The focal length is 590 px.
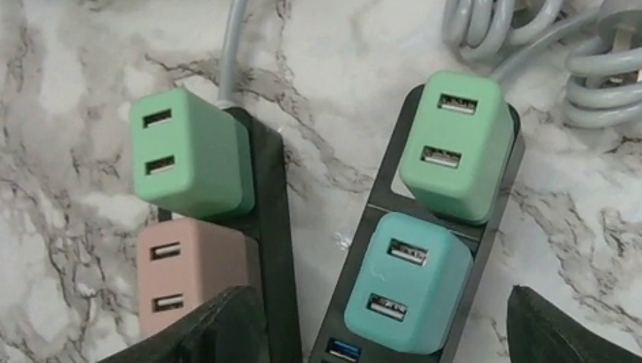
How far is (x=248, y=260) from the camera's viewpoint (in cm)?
23.4

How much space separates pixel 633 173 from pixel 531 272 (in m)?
0.059

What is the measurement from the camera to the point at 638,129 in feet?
0.767

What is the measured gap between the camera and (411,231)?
0.179 m

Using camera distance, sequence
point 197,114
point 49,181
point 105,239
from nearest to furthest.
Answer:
point 197,114 → point 105,239 → point 49,181

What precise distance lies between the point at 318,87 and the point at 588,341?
21.6 cm

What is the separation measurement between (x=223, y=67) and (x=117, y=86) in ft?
0.217

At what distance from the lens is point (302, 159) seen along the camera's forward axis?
287 millimetres

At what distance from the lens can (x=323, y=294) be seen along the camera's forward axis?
0.265m

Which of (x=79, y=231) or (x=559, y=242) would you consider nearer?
(x=559, y=242)

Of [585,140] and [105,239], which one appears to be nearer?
[585,140]

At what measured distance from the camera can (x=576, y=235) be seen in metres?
0.232

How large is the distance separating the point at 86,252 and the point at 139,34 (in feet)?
0.395

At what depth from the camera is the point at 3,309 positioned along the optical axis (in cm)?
32.8

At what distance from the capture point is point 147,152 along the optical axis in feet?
0.730

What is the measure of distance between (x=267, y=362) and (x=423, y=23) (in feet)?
0.557

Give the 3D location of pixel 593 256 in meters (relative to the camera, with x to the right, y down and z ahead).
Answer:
(0.112, 0.030, 0.227)

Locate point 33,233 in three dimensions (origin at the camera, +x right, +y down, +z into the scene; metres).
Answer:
(-0.151, 0.028, 0.333)

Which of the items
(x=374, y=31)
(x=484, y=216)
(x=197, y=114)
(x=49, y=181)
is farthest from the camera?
(x=49, y=181)

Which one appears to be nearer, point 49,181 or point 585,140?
point 585,140

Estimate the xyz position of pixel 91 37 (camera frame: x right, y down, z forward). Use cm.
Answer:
(-12.5, -7.9, 35.4)

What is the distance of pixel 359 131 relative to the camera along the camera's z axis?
28.0 centimetres
